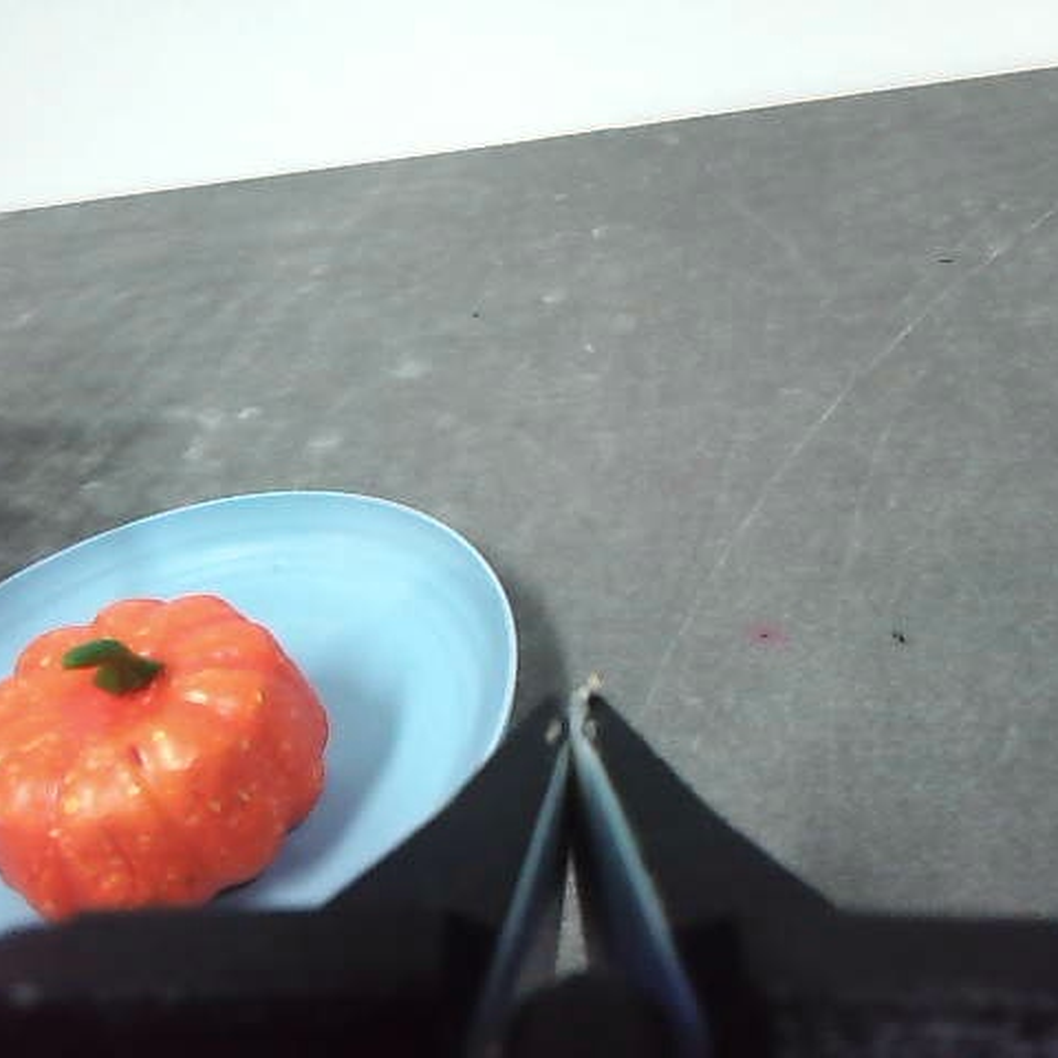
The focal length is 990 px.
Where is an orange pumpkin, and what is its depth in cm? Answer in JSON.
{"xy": [142, 765], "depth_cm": 21.2}
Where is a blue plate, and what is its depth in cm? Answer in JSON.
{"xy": [371, 594], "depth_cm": 32.4}
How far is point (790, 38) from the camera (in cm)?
67.9
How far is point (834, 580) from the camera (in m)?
0.303
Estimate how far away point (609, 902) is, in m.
0.097
